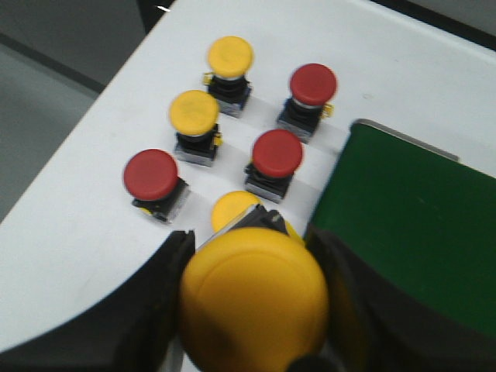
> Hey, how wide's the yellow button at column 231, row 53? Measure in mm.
approximately 36 mm
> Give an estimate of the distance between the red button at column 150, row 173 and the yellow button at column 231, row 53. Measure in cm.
approximately 12 cm
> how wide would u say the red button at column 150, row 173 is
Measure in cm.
approximately 4 cm
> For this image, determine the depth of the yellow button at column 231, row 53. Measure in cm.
approximately 30 cm
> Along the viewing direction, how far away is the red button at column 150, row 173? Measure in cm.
approximately 26 cm
